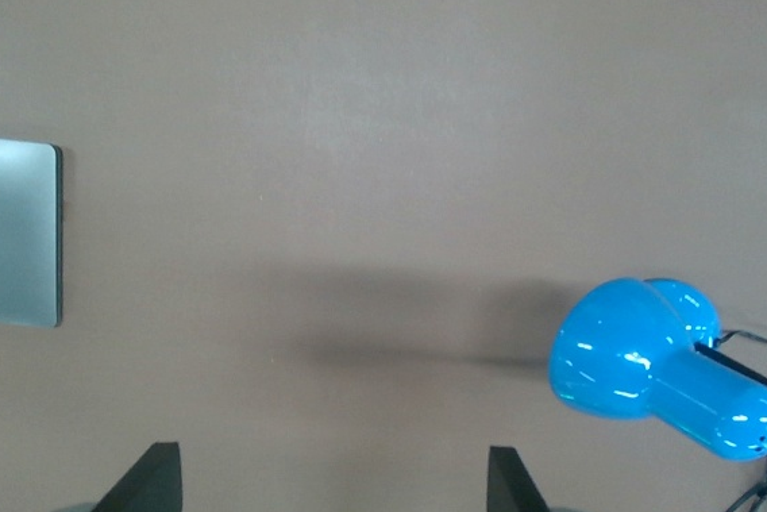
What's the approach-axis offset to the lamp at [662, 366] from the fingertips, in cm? Approx. 19.0 centimetres.
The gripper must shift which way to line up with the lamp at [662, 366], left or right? Right.
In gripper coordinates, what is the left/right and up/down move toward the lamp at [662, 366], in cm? 21.1 centimetres to the right / 3.2 centimetres down.
